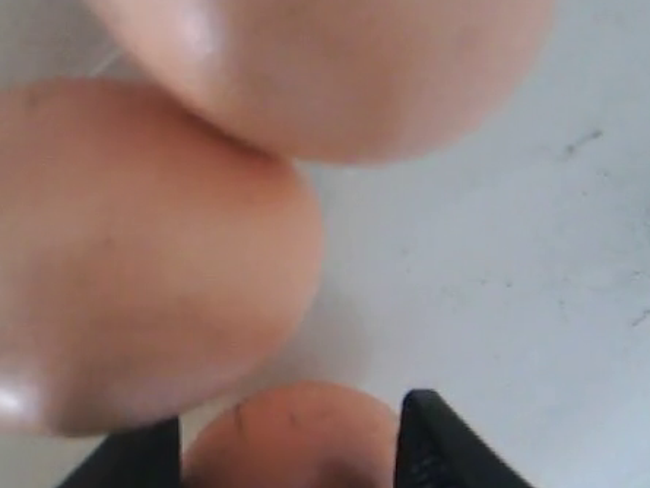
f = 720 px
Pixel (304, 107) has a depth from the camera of 3.2 inches.
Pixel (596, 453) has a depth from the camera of 8.8 inches.
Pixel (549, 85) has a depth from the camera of 4.9 inches.
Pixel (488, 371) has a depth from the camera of 6.9 inches.
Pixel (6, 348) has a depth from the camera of 3.1 inches.
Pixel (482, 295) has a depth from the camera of 6.1 inches.
